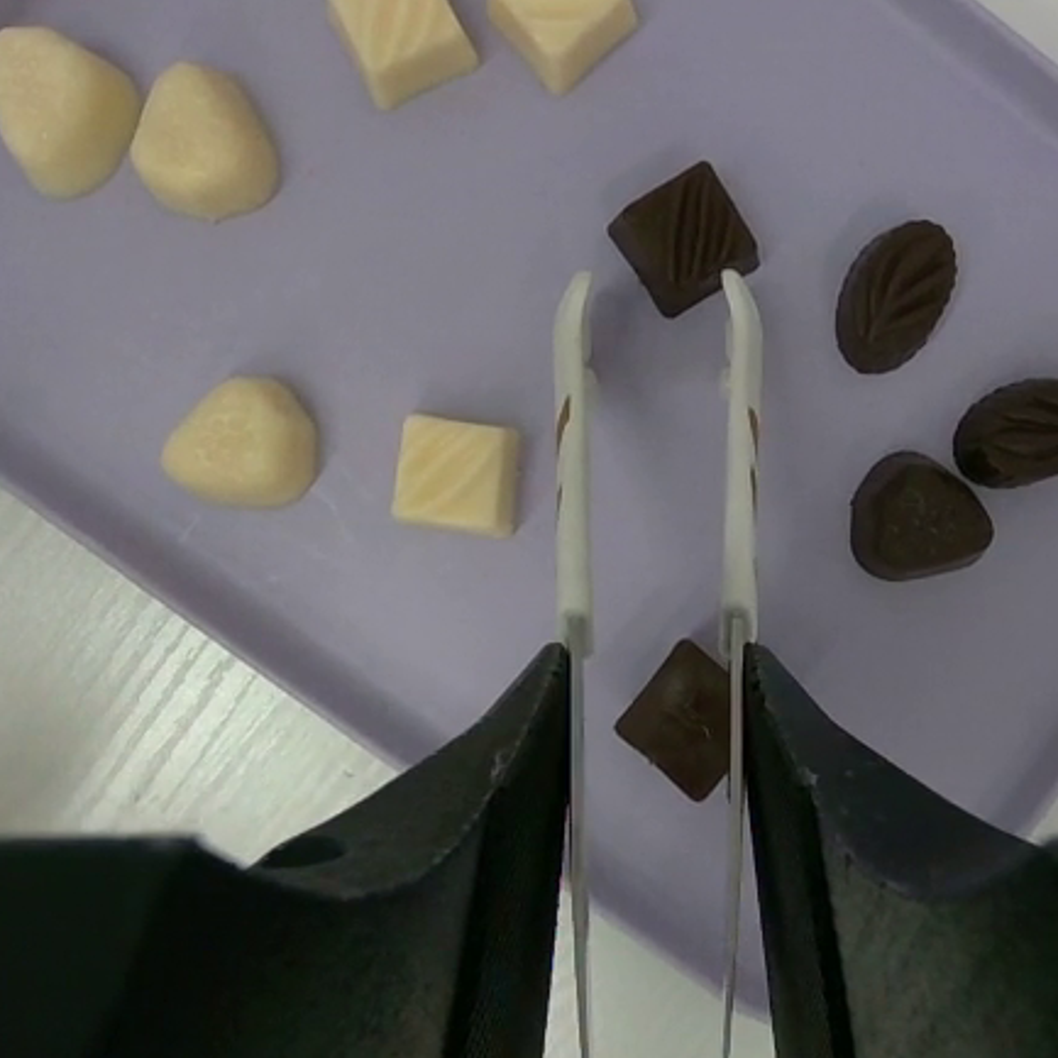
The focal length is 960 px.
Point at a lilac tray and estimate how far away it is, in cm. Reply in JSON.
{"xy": [858, 101], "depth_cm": 23.1}
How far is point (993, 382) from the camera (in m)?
0.234
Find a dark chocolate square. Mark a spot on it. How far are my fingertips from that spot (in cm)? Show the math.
Where the fingertips would meet: pixel (655, 676), depth: about 14.9 cm
Dark chocolate square: pixel (680, 235), depth: about 21.6 cm
Forward = object depth - fingertip depth = 21.6 - 14.9 = 6.7 cm
Right of the fingertips: about 0.5 cm
Down from the fingertips: about -9.0 cm
Distance = sqrt(forward^2 + right^2 + down^2) = sqrt(6.7^2 + 0.5^2 + (-9.0)^2) = 11.2 cm
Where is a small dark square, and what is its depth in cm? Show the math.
Pixel: (675, 724)
Opposite edges: (647, 682), (729, 752)
Size in pixels = sqrt((729 - 647)^2 + (752 - 682)^2) = 108 px
Actual size: about 2.4 cm
Depth = focal length * actual size / size in pixels = 960 * 2.4 / 108 = 21.3 cm
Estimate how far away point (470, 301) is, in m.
0.228
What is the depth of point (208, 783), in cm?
22.9
